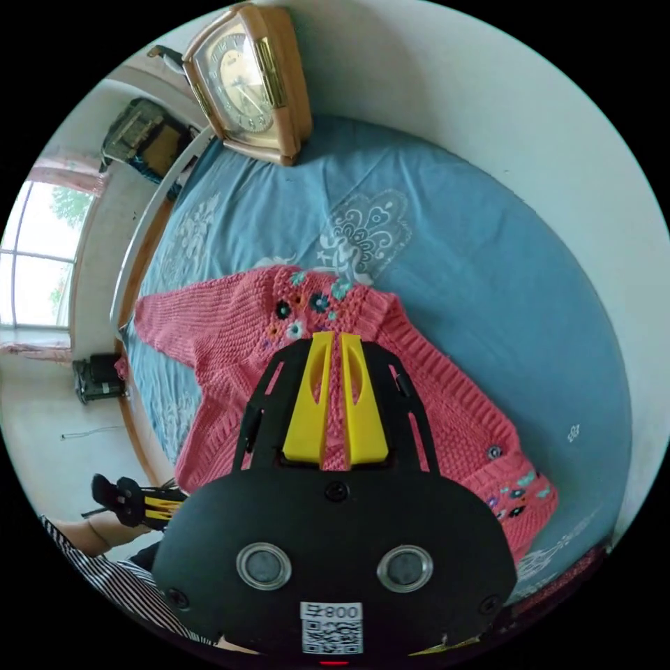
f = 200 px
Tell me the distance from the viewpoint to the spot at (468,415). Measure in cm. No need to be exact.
Depth: 16 centimeters.
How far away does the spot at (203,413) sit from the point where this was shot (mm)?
I'd estimate 283 millimeters.
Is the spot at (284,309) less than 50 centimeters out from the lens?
yes
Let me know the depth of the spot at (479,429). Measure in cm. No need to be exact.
It's 16 centimeters away.
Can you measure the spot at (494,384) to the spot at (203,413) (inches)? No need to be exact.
I'd say 17 inches.
